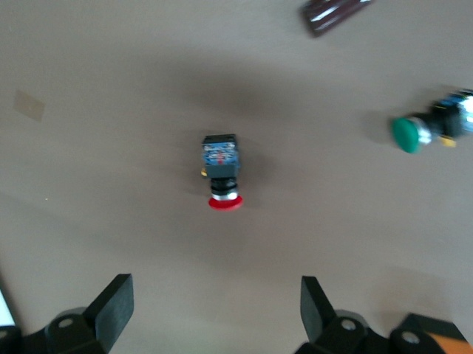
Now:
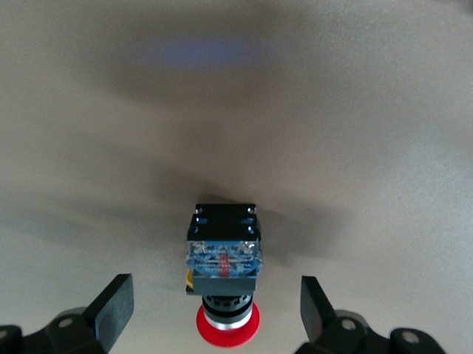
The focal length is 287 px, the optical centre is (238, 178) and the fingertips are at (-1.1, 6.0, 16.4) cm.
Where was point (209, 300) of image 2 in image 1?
[214, 182]
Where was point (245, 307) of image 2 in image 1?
[232, 186]
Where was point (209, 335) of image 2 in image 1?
[214, 205]
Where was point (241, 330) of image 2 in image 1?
[231, 202]
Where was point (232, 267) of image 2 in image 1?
[224, 158]
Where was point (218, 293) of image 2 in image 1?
[217, 176]
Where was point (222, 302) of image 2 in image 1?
[220, 182]
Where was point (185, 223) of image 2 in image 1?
[200, 143]
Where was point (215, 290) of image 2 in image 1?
[216, 174]
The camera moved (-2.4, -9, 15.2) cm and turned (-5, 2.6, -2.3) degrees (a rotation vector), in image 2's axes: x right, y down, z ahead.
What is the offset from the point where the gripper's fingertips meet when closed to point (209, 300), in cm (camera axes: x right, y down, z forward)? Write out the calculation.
Same point in image 1: (214, 182)
Lens distortion: small
Without the rotation = (214, 182) rotated by (5, -2.6, 2.3) degrees = (201, 156)
Shift in y = 156 - 300 = -144 px
Pixels from centre = 156 - 178 = -22 px
Depth = (focal length * move down - pixels from centre * move ahead) / shift = (287 * (-9) - (-22) * 15.2) / (-144) = (-2583 - (-334.4)) / (-144) = -2248.6 / (-144) = 15.6 cm
Right of the camera = (x - centre x) * depth / focal length = (209 - 238) * 15.6 / 287 = -1.6 cm
Down from the camera = (y - centre y) * depth / focal length = (300 - 178) * 15.6 / 287 = 6.6 cm
Offset = (right, down, depth) - fingertips = (-1.6, 6.6, 15.6) - (-1.1, 6.0, 16.4) = (-0.5, 0.6, -0.8) cm
Is that point where the fingertips would close? yes
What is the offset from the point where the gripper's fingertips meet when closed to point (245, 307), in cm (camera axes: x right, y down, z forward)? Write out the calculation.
Same point in image 1: (232, 186)
Lens distortion: small
Without the rotation = (232, 186) rotated by (5, -2.6, 2.3) degrees = (219, 160)
Shift in y = 160 - 307 = -147 px
Pixels from centre = 160 - 178 = -18 px
Depth = (focal length * move down - pixels from centre * move ahead) / shift = (287 * (-9) - (-18) * 15.2) / (-147) = (-2583 - (-273.6)) / (-147) = -2309.4 / (-147) = 15.7 cm
Right of the camera = (x - centre x) * depth / focal length = (245 - 238) * 15.7 / 287 = 0.4 cm
Down from the camera = (y - centre y) * depth / focal length = (307 - 178) * 15.7 / 287 = 7.1 cm
Offset = (right, down, depth) - fingertips = (0.4, 7.1, 15.7) - (-1.1, 6.0, 16.4) = (1.5, 1.1, -0.7) cm
Is that point where the fingertips would close? maybe
